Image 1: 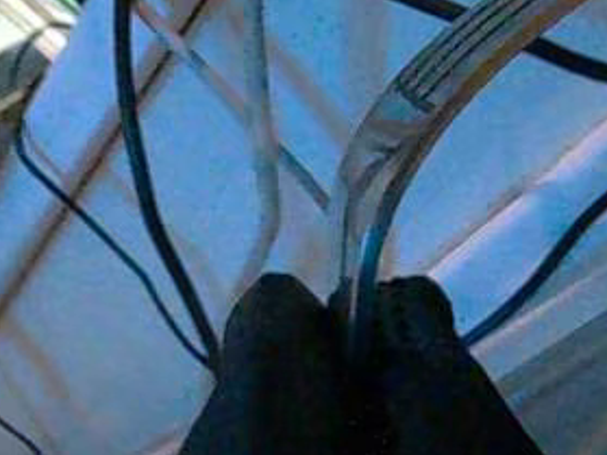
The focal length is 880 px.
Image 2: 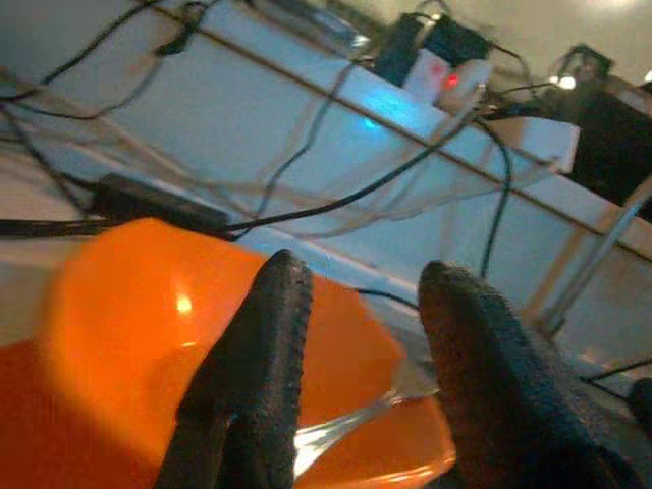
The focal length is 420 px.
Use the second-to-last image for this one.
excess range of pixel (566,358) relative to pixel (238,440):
238 mm
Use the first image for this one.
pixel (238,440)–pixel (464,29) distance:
61 mm
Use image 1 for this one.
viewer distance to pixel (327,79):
378 mm
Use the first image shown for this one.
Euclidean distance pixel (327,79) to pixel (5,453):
430 mm
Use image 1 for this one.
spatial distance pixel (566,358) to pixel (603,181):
78 mm
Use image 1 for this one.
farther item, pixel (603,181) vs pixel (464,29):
Pixel (603,181)
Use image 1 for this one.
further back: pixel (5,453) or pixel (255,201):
Pixel (5,453)
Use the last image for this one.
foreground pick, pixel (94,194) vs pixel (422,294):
Pixel (422,294)
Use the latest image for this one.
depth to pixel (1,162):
383 mm
